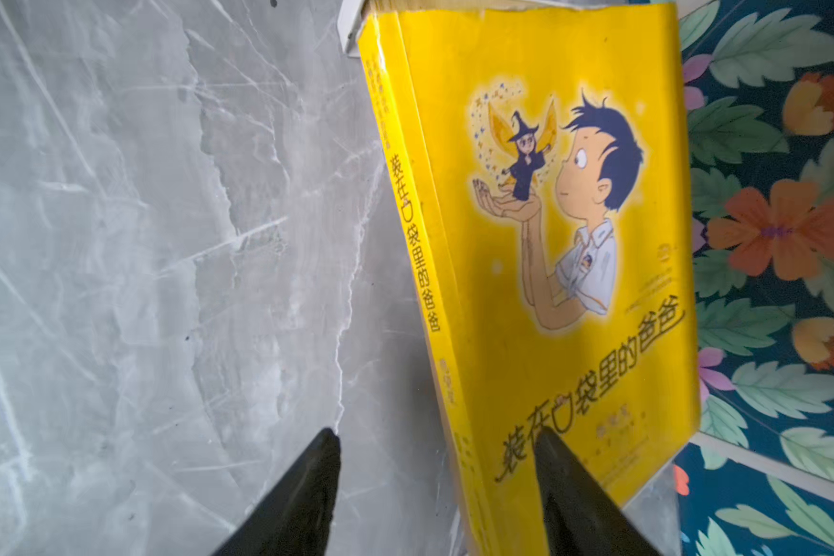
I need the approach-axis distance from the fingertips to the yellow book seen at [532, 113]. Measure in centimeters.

7.1

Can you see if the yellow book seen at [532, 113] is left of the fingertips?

no

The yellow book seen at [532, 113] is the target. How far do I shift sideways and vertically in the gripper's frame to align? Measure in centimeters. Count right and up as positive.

(3.9, 7.9)

